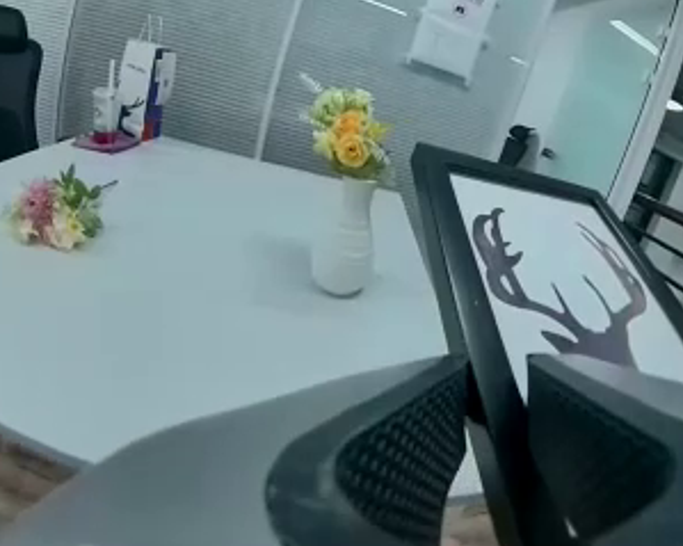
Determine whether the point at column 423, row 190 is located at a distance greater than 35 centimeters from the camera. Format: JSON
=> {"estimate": false}
